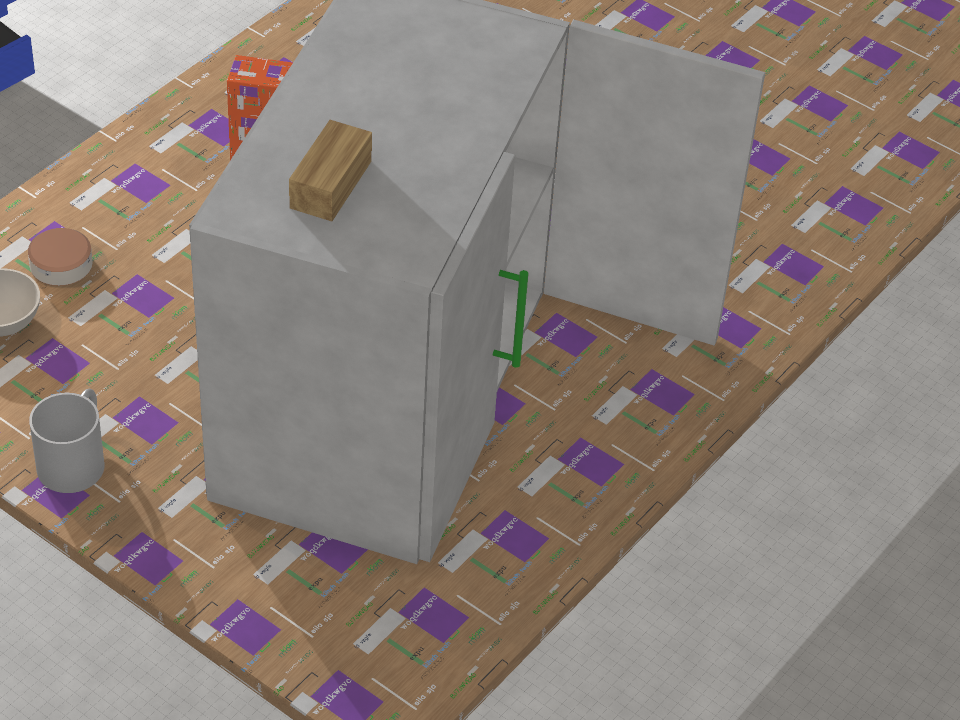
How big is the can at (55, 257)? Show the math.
Actual size ~ 8.3 cm
Edges: (29, 261), (91, 252)
Size in pixels = sqrt((91 - 29)**2 + (261 - 252)**2) = 63 px
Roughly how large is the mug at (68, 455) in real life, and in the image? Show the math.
Actual size ~ 12.5 cm
Edges: (60, 393), (73, 492)
Size in pixels = sqrt((73 - 60)**2 + (492 - 393)**2) = 100 px
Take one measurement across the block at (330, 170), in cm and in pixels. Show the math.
Actual size ~ 6.4 cm
Edges: (306, 154), (354, 186)
Size in pixels = sqrt((354 - 306)**2 + (186 - 154)**2) = 58 px
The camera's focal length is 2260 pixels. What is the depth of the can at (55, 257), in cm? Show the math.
Depth = focal length * actual size / size in pixels = 2260 * 8.3 / 63 = 297.7 cm
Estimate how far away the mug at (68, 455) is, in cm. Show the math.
Depth = focal length * actual size / size in pixels = 2260 * 12.5 / 100 = 282.5 cm
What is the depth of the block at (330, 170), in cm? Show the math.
Depth = focal length * actual size / size in pixels = 2260 * 6.4 / 58 = 249.4 cm
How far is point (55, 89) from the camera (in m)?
4.304
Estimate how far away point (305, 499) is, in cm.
276.3
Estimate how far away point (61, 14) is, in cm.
445.8
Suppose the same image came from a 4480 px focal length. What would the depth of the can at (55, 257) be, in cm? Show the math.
Depth = focal length * actual size / size in pixels = 4480 * 8.3 / 63 = 590.2 cm
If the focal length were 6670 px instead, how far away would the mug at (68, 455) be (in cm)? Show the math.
Depth = focal length * actual size / size in pixels = 6670 * 12.5 / 100 = 833.8 cm
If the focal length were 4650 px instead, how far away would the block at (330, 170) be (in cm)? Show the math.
Depth = focal length * actual size / size in pixels = 4650 * 6.4 / 58 = 513.1 cm
